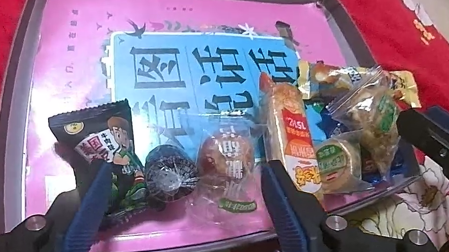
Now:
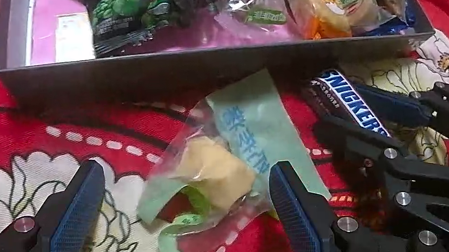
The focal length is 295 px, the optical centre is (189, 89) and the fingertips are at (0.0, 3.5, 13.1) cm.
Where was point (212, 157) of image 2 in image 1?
out of view
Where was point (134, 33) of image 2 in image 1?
[113, 214]
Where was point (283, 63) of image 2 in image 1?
[246, 244]
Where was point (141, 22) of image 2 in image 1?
[119, 206]
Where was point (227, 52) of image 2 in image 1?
[193, 245]
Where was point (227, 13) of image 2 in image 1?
[201, 201]
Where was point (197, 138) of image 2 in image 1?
out of view
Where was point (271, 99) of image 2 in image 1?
out of view
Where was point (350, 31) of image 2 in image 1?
[325, 199]
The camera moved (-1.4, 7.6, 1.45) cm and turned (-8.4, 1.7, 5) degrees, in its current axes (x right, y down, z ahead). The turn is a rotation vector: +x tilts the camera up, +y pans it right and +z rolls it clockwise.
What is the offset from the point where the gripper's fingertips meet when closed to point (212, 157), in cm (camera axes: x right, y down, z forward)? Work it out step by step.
Same point in image 1: out of view, so can't triangulate
Estimated depth ≈ 11.1 cm
Right of the camera = (x - centre x) · depth / focal length = (212 - 189) · 11.1 / 295 = 0.9 cm
Down from the camera = (y - centre y) · depth / focal length = (157 - 89) · 11.1 / 295 = 2.6 cm
From the fingertips = (right, down, depth) - fingertips = (0.9, 2.6, 11.1) - (0.0, 3.5, 13.1) = (0.9, -0.9, -2.0) cm
Between the fingers? maybe
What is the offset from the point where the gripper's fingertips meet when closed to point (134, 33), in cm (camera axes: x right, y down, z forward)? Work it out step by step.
Same point in image 1: (113, 214)
Lens distortion: too large to triangulate
Estimated depth ≈ 13.6 cm
Right of the camera = (x - centre x) · depth / focal length = (134 - 189) · 13.6 / 295 = -2.5 cm
Down from the camera = (y - centre y) · depth / focal length = (33 - 89) · 13.6 / 295 = -2.6 cm
From the fingertips = (right, down, depth) - fingertips = (-2.5, -2.6, 13.6) - (0.0, 3.5, 13.1) = (-2.5, -6.1, 0.5) cm
Between the fingers? no
